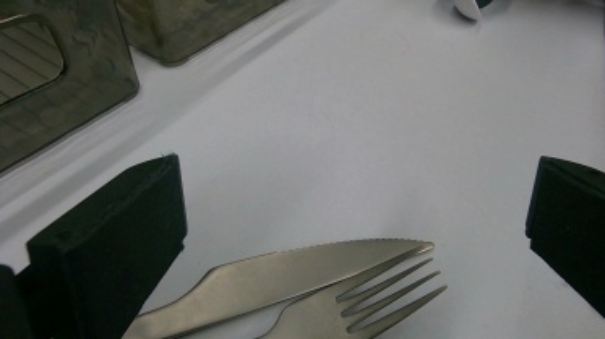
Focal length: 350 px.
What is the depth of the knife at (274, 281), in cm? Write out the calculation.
Physical span ≈ 1.9 cm
Endpoints: (266, 255), (281, 300)
Apparent span = √((281 − 266)² + (300 − 255)²) = 47 px
Depth = focal length × physical span / apparent span = 350 × 1.9 / 47 = 14.1 cm
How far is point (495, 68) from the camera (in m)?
0.27
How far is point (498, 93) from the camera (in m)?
0.25
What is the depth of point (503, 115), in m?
0.24
